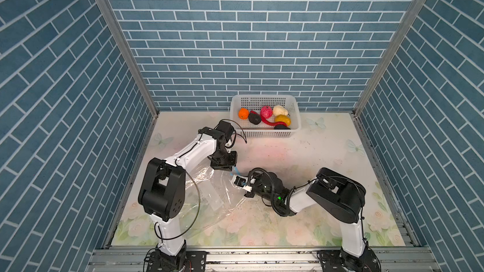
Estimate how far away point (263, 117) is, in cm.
117.7
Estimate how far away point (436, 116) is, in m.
0.75
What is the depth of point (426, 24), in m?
0.80
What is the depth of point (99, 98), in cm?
81.0
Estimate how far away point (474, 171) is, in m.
0.63
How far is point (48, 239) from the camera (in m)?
0.60
